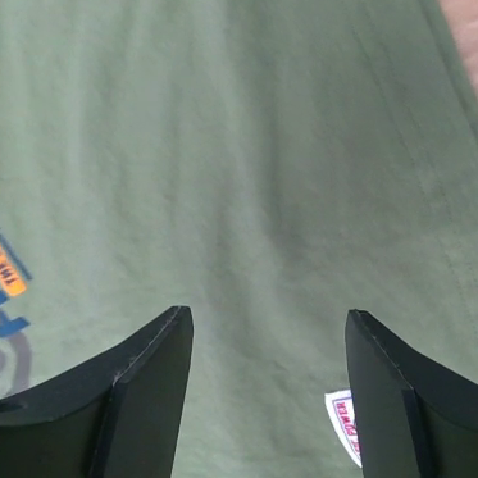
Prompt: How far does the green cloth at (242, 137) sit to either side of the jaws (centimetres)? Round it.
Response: left: 1

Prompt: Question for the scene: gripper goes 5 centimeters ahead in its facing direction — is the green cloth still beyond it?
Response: yep

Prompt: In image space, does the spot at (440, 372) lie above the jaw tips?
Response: nope

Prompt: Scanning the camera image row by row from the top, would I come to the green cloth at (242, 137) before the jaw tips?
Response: yep

